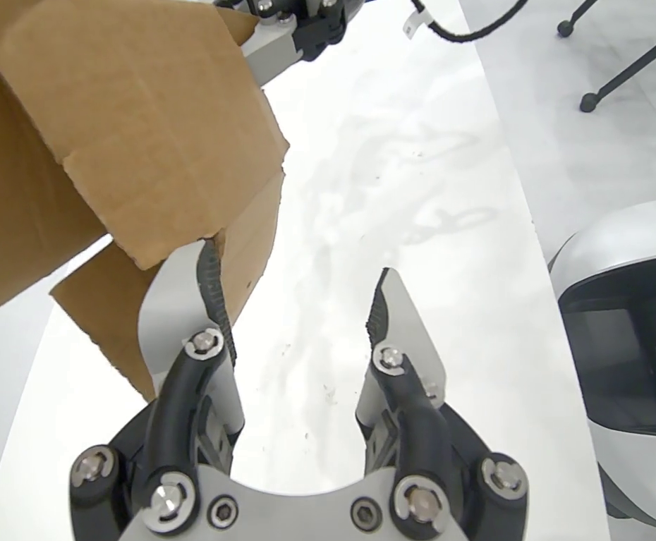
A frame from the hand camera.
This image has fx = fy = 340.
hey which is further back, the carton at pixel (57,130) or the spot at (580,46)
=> the spot at (580,46)
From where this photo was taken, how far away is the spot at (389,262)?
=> approximately 35.2 cm
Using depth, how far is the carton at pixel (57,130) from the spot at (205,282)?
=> approximately 5.4 cm
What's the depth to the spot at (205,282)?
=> approximately 9.9 cm
